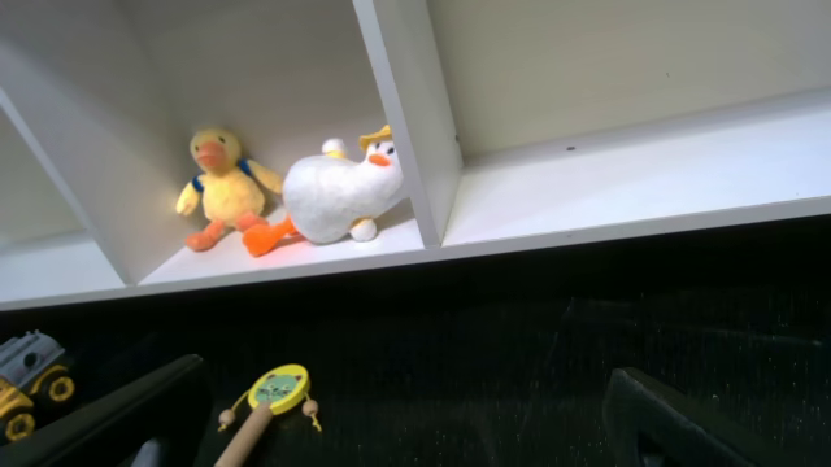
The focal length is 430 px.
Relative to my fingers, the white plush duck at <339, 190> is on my left.
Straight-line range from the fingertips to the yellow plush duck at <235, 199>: 13.7 inches.
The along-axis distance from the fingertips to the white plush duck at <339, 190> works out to 8.1 inches.
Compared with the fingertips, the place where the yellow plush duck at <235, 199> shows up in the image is higher.
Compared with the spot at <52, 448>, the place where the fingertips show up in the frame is higher.
